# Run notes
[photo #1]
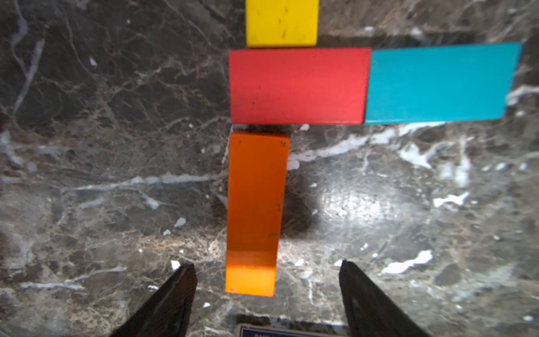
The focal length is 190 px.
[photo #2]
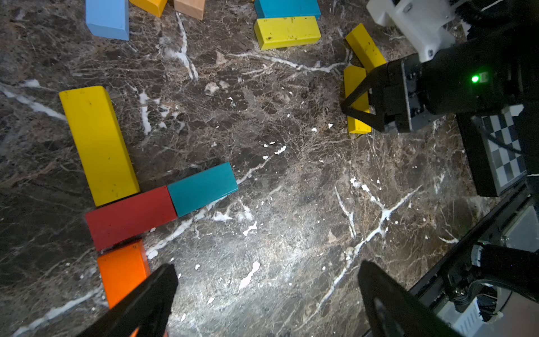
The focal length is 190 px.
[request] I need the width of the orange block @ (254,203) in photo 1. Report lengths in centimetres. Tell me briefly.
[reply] The orange block @ (254,203) in photo 1 measures 2.9 centimetres across.
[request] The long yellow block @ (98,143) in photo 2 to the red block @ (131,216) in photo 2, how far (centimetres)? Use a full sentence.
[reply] The long yellow block @ (98,143) in photo 2 and the red block @ (131,216) in photo 2 sit about 6.2 centimetres from each other.
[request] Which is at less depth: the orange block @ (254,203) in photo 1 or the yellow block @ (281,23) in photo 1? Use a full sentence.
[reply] Out of the orange block @ (254,203) in photo 1 and the yellow block @ (281,23) in photo 1, closest to the camera is the yellow block.
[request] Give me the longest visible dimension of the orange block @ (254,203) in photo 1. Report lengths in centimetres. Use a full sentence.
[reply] Along its longest axis, the orange block @ (254,203) in photo 1 measures 8.9 centimetres.
